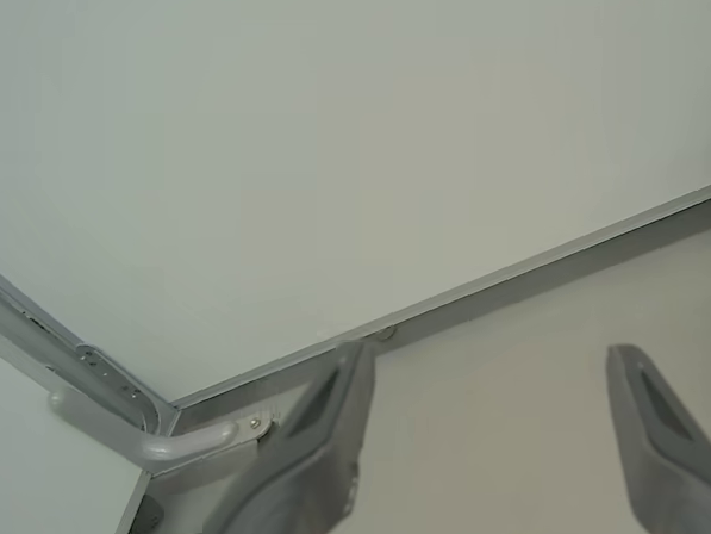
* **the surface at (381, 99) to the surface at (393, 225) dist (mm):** 161
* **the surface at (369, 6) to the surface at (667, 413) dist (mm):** 598
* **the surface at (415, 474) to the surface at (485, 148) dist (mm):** 401
